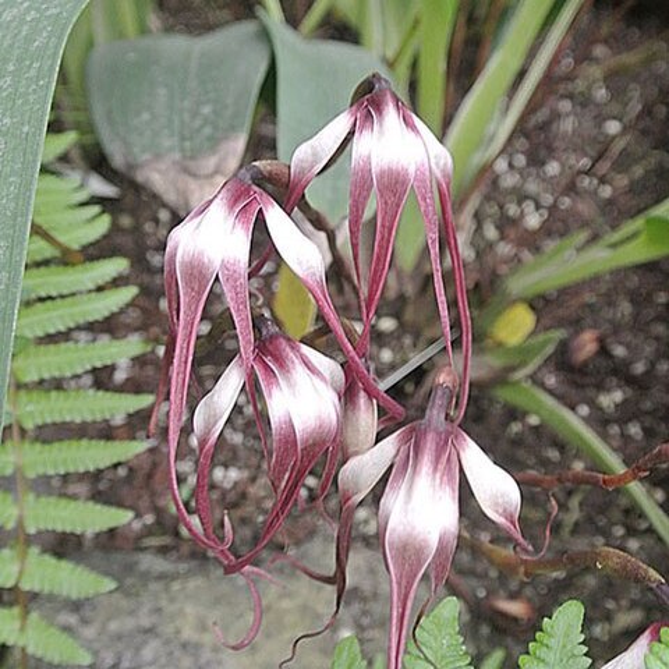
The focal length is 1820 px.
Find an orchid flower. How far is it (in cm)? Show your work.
Pixel: (392, 183)
Edges: (356, 94), (462, 414)
Span in pixels = √((462 − 356)² + (414 − 94)²) = 337 px
Real span ≈ 8.6 cm
Depth = focal length × real span / span in pixels = 1820 × 8.6 / 337 = 46.4 cm
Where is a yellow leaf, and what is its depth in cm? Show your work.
Pixel: (293, 304)
Edges: (283, 262), (301, 336)
Span in pixels = √((301 − 283)² + (336 − 262)²) = 76 px
Real span ≈ 2.9 cm
Depth = focal length × real span / span in pixels = 1820 × 2.9 / 76 = 69.4 cm
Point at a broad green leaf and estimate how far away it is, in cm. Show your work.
Pixel: (315, 101)
Edges: (310, 39), (332, 220)
Span in pixels = √((332 − 310)² + (220 − 39)²) = 182 px
Real span ≈ 7.1 cm
Depth = focal length × real span / span in pixels = 1820 × 7.1 / 182 = 71.0 cm
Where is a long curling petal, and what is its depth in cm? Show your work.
Pixel: (491, 487)
Edges: (456, 429), (528, 549)
Span in pixels = √((528 − 456)² + (549 − 429)²) = 140 px
Real span ≈ 3.7 cm
Depth = focal length × real span / span in pixels = 1820 × 3.7 / 140 = 48.1 cm
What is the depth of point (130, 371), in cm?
83.3
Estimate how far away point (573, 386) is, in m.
0.863
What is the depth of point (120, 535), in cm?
78.0
